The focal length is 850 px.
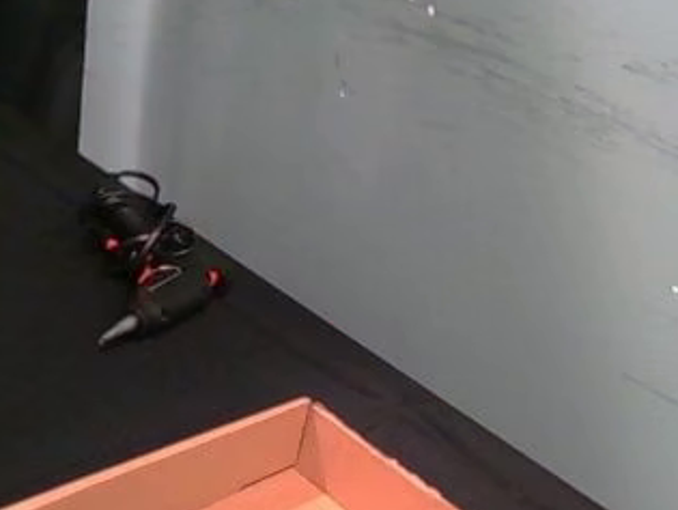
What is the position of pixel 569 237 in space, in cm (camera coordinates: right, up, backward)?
(20.2, 1.5, -73.9)

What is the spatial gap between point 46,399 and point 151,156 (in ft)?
2.452

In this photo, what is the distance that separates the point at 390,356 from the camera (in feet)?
2.963

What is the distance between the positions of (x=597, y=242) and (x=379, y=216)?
0.243 m

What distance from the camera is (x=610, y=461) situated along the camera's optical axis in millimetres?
743

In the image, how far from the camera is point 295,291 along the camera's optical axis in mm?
988

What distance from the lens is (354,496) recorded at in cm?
40.1

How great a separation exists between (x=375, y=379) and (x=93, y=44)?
758 millimetres

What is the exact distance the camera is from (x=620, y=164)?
2.297 feet

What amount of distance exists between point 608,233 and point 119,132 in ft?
2.310

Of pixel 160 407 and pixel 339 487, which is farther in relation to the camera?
pixel 160 407

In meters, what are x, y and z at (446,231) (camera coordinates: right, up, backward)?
(0.106, 0.023, -0.831)

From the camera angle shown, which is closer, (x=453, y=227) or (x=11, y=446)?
(x=11, y=446)

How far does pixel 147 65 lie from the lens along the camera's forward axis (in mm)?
1119

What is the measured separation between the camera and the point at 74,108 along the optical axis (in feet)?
3.493

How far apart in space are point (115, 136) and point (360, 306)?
460 millimetres

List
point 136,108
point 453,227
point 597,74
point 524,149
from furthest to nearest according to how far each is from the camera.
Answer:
1. point 136,108
2. point 453,227
3. point 524,149
4. point 597,74

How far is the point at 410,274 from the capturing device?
0.868 m

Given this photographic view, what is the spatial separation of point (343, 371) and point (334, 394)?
26mm

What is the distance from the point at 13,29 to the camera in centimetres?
94.8

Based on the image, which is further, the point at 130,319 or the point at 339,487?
the point at 130,319

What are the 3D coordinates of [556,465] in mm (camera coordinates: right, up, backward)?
(204, -198, -781)

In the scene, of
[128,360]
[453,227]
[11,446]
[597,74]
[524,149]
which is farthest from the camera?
[453,227]
